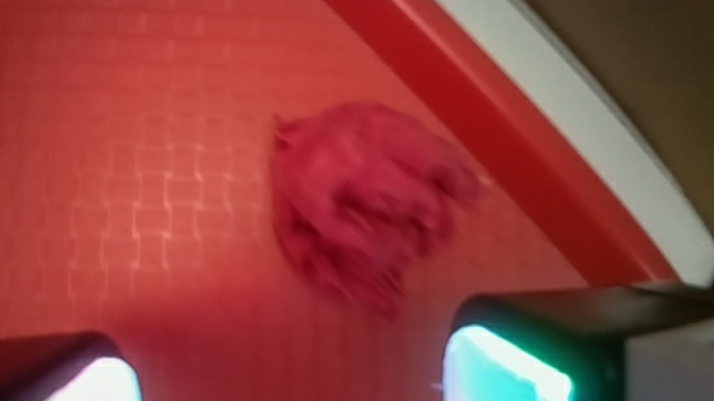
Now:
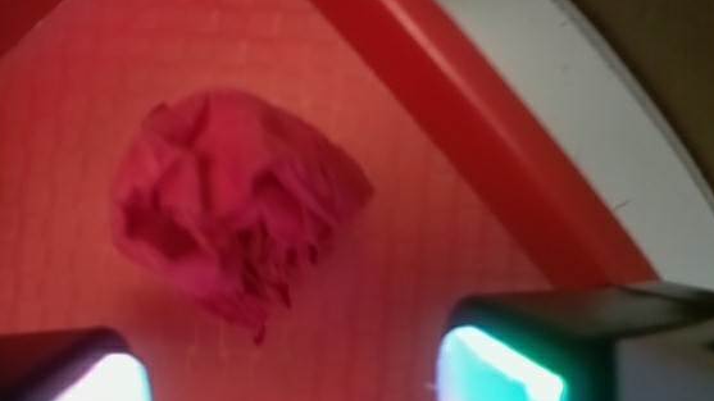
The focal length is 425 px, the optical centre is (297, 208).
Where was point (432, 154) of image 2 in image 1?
[342, 30]
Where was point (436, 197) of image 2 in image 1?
[348, 65]
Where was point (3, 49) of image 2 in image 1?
out of view
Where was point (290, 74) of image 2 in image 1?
out of view
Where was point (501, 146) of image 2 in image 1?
[393, 3]
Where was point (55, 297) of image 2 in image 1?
[2, 163]
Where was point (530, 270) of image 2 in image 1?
[432, 125]
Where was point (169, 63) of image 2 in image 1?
out of view
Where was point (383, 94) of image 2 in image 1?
out of view
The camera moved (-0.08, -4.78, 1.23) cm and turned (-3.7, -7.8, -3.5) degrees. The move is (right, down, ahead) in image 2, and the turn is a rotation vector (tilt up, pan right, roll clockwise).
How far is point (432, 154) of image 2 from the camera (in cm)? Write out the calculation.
In image 1: (342, 30)
Lens distortion: small
Without the rotation = (342, 30) rotated by (3.7, 7.8, 3.5) degrees = (416, -3)
Parallax in y = -3 − 154 = -157 px
Pixels from centre = -3 − 208 = -211 px
Depth = (focal length × move down − pixels from centre × move ahead) / parallax = (425 × (-4.78) − (-211) × 1.23) / (-157) = (-2031.5 − (-259.53)) / (-157) = -1771.97 / (-157) = 11.3 cm
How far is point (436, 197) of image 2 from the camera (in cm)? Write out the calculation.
In image 1: (348, 65)
Lens distortion: small
Without the rotation = (348, 65) rotated by (3.7, 7.8, 3.5) degrees = (420, 35)
Parallax in y = 35 − 197 = -162 px
Pixels from centre = 35 − 208 = -173 px
Depth = (focal length × move down − pixels from centre × move ahead) / parallax = (425 × (-4.78) − (-173) × 1.23) / (-162) = (-2031.5 − (-212.79)) / (-162) = -1818.71 / (-162) = 11.2 cm
